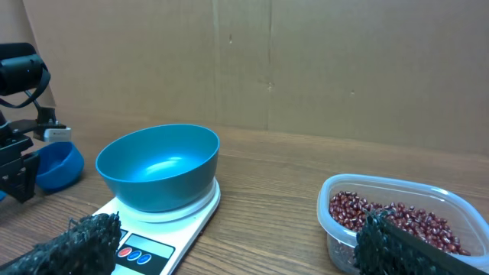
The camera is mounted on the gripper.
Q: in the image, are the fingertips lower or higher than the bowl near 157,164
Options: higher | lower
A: lower
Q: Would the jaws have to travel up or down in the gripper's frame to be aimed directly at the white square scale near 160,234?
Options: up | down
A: down
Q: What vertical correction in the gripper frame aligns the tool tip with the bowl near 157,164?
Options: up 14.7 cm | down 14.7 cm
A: down 14.7 cm
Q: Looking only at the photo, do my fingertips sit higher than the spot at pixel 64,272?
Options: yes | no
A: yes
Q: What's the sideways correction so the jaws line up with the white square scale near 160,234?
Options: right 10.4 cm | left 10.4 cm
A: left 10.4 cm
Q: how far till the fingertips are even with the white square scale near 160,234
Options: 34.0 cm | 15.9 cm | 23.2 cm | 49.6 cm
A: 15.9 cm
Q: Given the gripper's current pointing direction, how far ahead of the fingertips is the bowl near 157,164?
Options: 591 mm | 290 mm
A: 290 mm
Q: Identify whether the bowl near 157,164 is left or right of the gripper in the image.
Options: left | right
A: left
